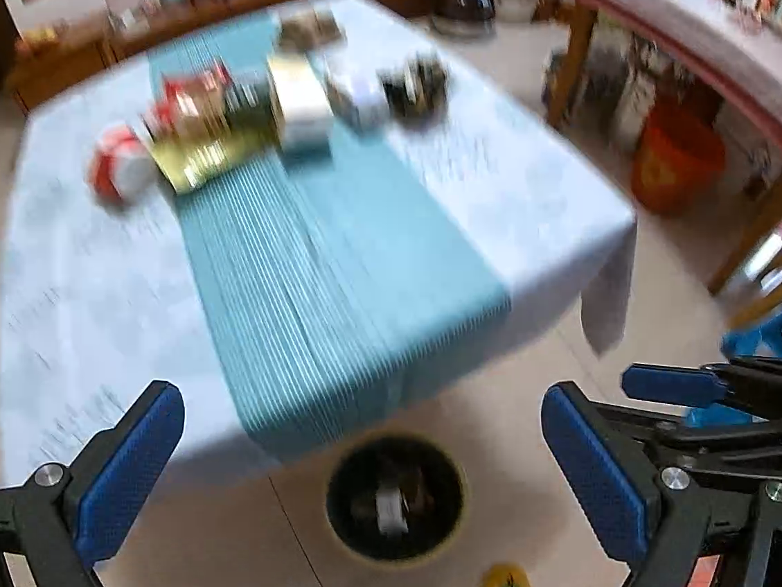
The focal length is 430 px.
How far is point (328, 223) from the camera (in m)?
0.368
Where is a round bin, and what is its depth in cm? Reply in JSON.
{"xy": [680, 156], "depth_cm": 97.4}
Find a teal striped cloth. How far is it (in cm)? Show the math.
Location: (345, 297)
Edge pixels: (213, 340), (452, 222)
Span in the image = √((452 − 213)² + (340 − 222)²) = 267 px
True span ≈ 21.9 cm
Depth = focal length × true span / span in the image = 430 × 21.9 / 267 = 35.3 cm
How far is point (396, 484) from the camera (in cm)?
76.2
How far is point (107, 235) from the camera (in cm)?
37.7
